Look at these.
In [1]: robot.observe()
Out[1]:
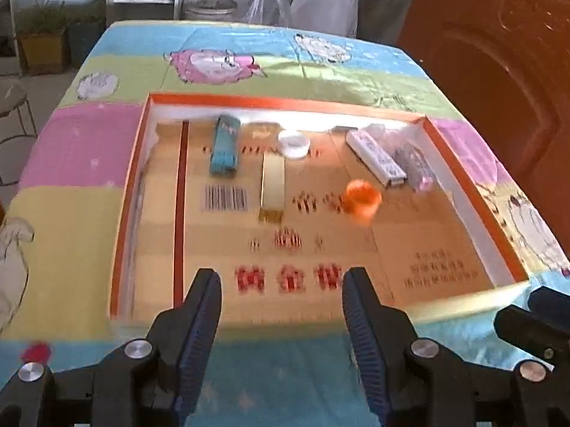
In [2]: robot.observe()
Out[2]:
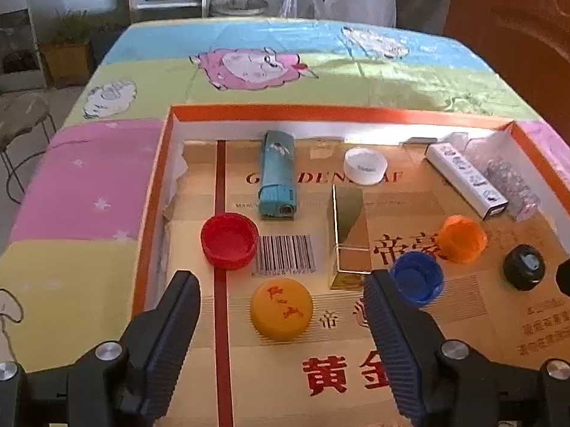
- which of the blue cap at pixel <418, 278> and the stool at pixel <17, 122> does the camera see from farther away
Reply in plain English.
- The stool is further away.
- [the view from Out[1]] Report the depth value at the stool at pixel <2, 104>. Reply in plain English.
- Its depth is about 90.3 centimeters.
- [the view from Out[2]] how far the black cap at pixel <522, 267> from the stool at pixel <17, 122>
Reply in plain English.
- Best guess: 121.1 centimeters.
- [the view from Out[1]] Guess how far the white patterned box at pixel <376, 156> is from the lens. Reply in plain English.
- 34.7 centimeters.
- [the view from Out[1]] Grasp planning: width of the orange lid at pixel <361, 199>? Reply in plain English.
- Best guess: 3.2 centimeters.
